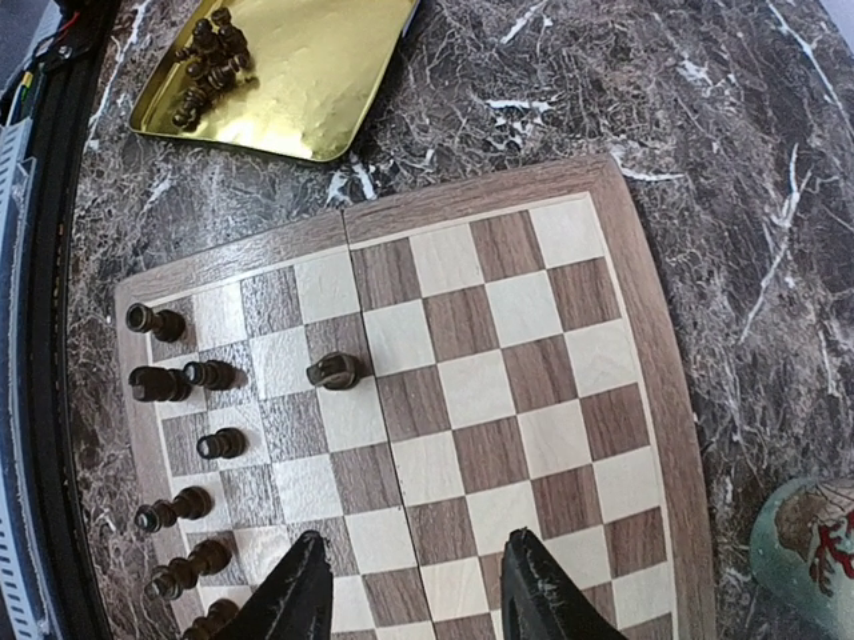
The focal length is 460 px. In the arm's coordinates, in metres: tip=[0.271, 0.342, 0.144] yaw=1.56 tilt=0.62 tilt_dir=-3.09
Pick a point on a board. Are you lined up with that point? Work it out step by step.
Board: at (497, 300)
Going straight down, the gripper lands at: (427, 478)
Offset right in the image ≈ 0.032 m
Offset up in the image ≈ 0.079 m
Image right, in the arm's axes = (cos(yaw), sin(yaw)) = (cos(1.56), sin(1.56)) = (0.011, 1.000)
Image up, in the arm's axes = (-sin(yaw), cos(yaw)) = (-1.000, 0.011)
Move = offset right × image right + offset up × image up = 0.032 × (0.011, 1.000) + 0.079 × (-1.000, 0.011) = (-0.079, 0.033) m
Goal = tip + move = (0.271, 0.342) + (-0.079, 0.033) = (0.192, 0.375) m
Distance to move = √((-0.079)² + 0.033²) = 0.086 m
Lined up (within 0.02 m)? 0.086 ≥ 0.02, so no
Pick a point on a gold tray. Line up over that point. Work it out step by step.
Gold tray: at (322, 52)
Going straight down, the gripper lands at: (427, 478)
Offset right in the image ≈ -0.067 m
Offset up in the image ≈ 0.258 m
Image right, in the arm's axes = (cos(yaw), sin(yaw)) = (cos(1.56), sin(1.56)) = (0.011, 1.000)
Image up, in the arm's axes = (-sin(yaw), cos(yaw)) = (-1.000, 0.011)
Move = offset right × image right + offset up × image up = -0.067 × (0.011, 1.000) + 0.258 × (-1.000, 0.011) = (-0.259, -0.064) m
Goal = tip + move = (0.271, 0.342) + (-0.259, -0.064) = (0.012, 0.278) m
Distance to move = √((-0.259)² + (-0.064)²) = 0.267 m
Lined up before moving (within 0.02 m)? 0.267 ≥ 0.02, so no
